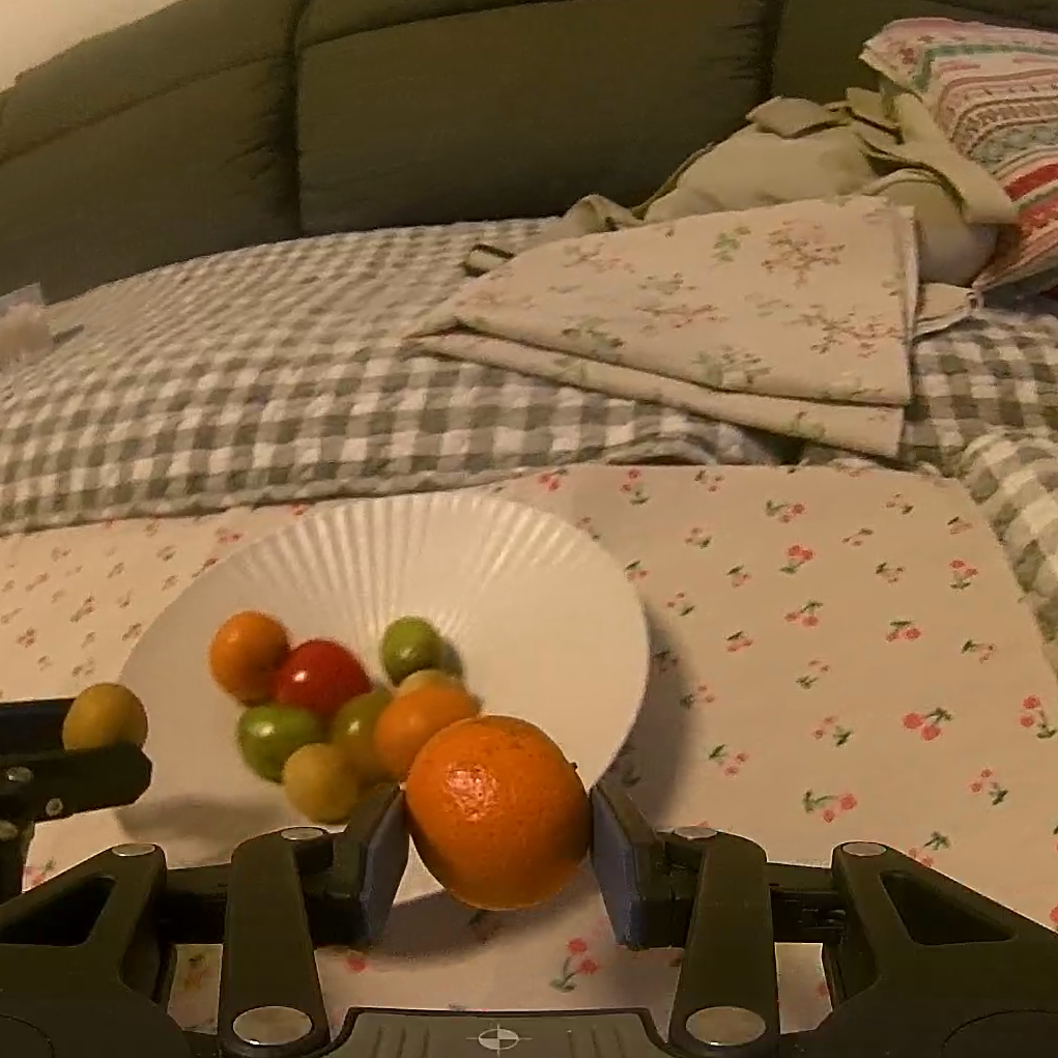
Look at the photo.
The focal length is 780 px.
How wide does the orange located at 496,802 measure?
2.9 centimeters.
So how far away from us is the white ribbed plate located at 542,620 in this picture?
30.9 centimeters.
The orange located at 496,802 or the cherry-print cloth located at 848,666: which one is nearer the camera?
The orange.
